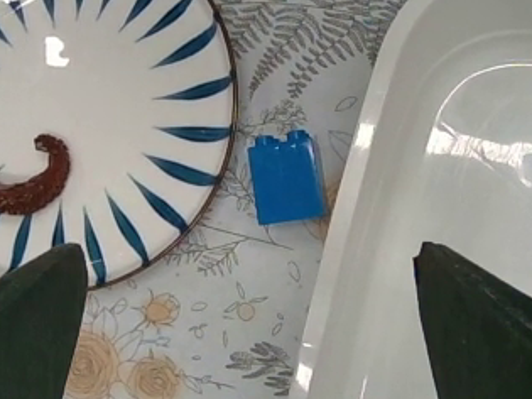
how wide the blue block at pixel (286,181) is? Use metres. 0.032 m
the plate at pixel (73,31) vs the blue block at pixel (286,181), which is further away the plate
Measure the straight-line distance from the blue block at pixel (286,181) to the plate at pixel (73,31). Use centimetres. 15.2 cm
